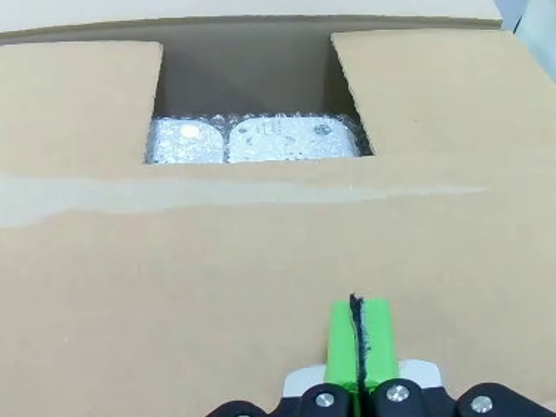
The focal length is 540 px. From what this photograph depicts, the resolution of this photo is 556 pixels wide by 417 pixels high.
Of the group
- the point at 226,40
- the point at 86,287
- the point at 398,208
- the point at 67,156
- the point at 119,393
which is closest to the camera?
the point at 119,393

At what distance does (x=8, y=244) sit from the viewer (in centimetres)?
17.2

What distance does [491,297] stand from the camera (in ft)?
0.534

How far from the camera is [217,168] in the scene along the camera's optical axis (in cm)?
20.1

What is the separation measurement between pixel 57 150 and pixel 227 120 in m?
0.101

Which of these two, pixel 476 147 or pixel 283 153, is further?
pixel 283 153

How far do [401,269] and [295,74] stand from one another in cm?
19.9

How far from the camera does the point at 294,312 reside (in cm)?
16.0

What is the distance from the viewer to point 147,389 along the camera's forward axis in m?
0.142

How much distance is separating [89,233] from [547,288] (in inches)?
6.18

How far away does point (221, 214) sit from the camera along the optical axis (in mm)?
185

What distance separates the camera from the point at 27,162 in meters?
0.220

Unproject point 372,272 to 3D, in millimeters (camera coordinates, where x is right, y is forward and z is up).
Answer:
(30, 170, -21)

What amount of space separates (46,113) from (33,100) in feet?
0.053

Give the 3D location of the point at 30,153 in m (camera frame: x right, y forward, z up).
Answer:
(-0.112, 0.224, 0.023)

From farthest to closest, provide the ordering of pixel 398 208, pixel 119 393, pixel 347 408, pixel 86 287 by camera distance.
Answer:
pixel 398 208 > pixel 86 287 > pixel 119 393 > pixel 347 408

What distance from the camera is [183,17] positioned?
0.983ft

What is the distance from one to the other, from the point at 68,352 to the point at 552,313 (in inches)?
5.96

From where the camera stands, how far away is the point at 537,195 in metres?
0.195

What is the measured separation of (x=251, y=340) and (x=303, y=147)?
0.481ft

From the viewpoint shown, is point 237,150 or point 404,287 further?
point 237,150

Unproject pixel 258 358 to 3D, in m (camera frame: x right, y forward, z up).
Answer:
(-0.006, 0.149, -0.043)

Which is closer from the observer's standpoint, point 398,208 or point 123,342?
point 123,342
